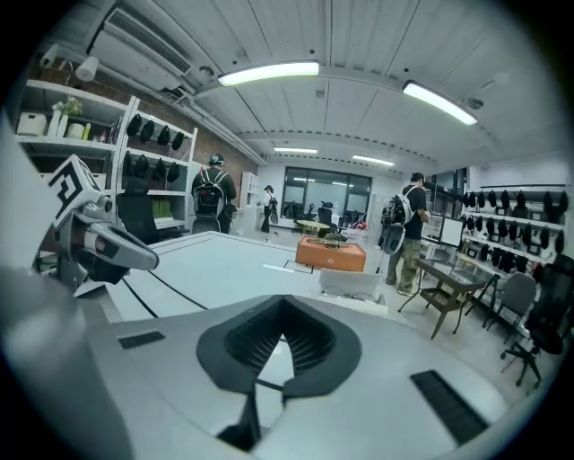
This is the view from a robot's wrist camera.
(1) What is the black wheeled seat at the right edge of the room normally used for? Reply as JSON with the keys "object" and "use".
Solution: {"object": "office chair", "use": "sitting at a desk"}
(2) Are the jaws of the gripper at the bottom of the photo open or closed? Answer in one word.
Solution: Open
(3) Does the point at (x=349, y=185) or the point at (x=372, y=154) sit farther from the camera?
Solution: The point at (x=349, y=185)
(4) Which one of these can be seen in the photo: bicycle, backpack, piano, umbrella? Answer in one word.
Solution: Backpack
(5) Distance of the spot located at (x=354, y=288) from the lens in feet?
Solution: 1.0 feet
